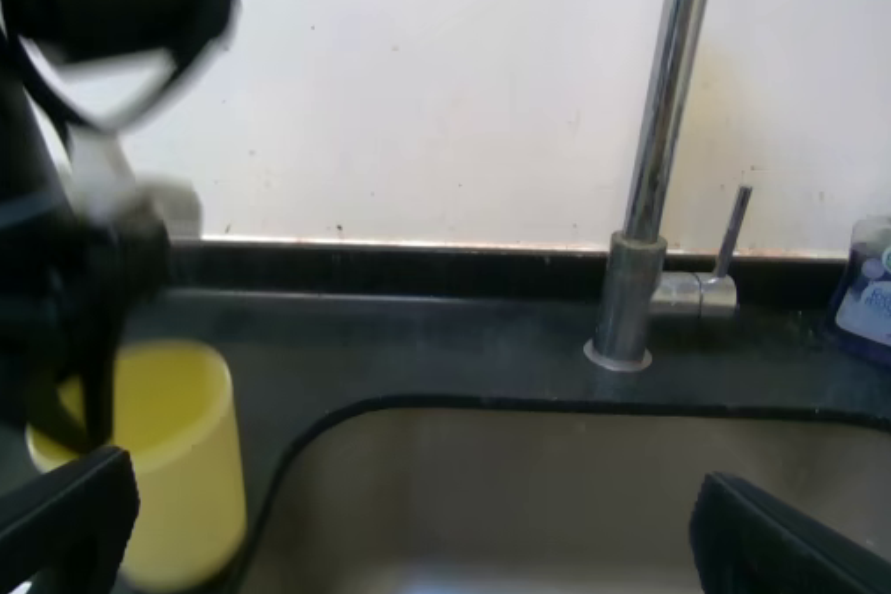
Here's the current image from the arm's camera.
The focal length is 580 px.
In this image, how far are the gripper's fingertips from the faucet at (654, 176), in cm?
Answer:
I estimate 32.0 cm.
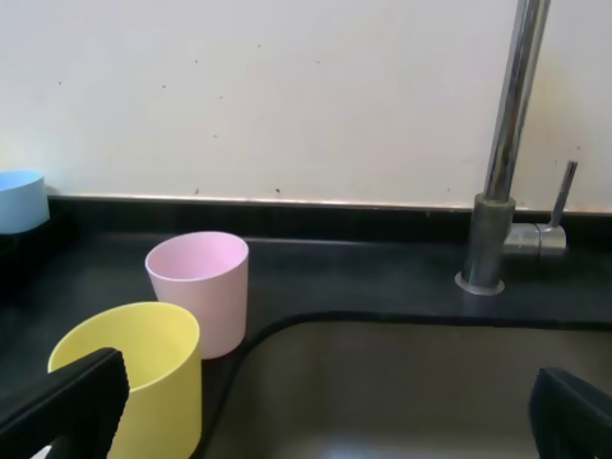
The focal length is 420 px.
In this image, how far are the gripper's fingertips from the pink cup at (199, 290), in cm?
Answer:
I estimate 21.2 cm.
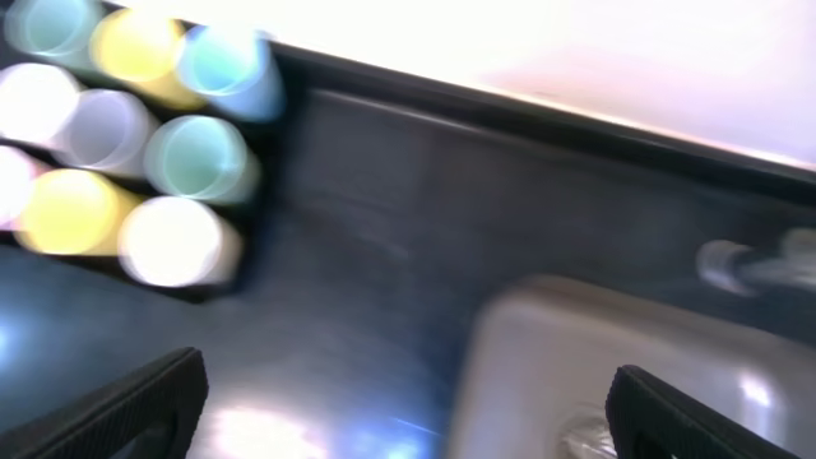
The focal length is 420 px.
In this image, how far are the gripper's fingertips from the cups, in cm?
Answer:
I estimate 39.9 cm.
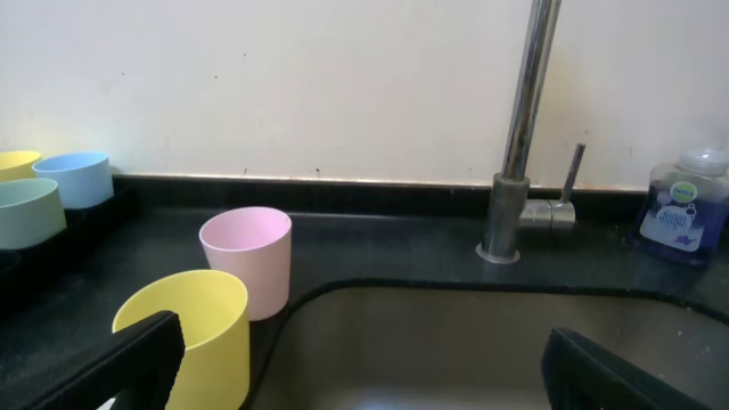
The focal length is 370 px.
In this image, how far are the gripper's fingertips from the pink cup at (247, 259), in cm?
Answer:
I estimate 21.2 cm.
